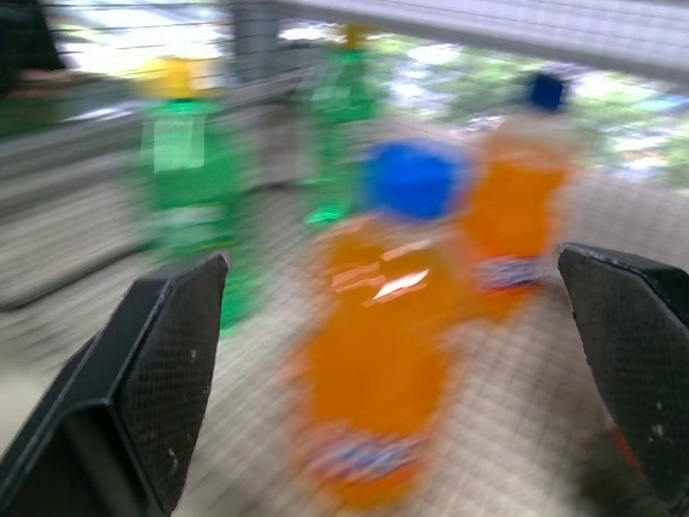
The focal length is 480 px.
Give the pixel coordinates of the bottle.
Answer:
[374,332]

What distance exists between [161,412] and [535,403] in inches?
10.08

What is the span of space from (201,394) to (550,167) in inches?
9.39

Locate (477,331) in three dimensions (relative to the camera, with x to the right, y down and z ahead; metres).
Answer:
(0.090, 0.049, 0.322)

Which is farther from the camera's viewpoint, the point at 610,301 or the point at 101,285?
the point at 101,285

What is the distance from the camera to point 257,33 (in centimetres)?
75.0

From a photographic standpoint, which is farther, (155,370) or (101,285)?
(101,285)

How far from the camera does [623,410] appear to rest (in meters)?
0.082

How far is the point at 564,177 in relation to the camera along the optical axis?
270mm

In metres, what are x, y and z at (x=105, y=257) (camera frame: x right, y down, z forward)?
(-0.177, -0.001, 0.346)

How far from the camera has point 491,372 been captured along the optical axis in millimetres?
294

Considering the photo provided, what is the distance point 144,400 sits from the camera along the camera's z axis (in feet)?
0.212

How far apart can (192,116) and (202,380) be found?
185mm

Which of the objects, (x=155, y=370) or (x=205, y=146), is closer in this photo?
(x=155, y=370)

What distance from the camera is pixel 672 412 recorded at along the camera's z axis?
6.9 cm

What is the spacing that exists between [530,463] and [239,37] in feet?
2.445

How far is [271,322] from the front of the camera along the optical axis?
316 millimetres

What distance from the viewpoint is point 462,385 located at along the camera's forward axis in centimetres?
28.5
